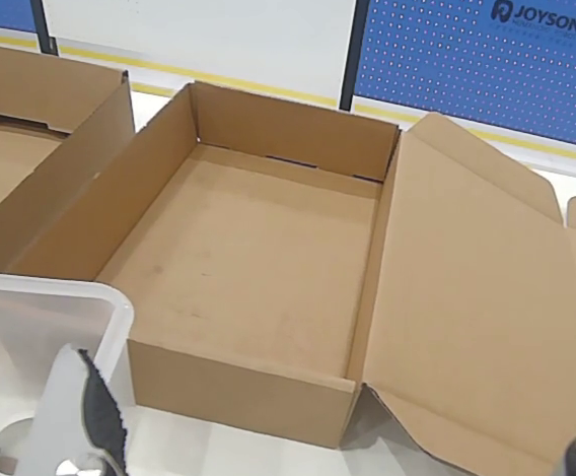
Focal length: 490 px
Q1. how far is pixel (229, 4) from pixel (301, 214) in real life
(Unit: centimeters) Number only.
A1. 215.6

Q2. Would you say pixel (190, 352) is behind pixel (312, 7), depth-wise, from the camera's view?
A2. No.

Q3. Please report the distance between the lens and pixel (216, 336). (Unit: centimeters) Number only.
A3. 35.0

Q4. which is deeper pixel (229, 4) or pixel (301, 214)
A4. pixel (229, 4)

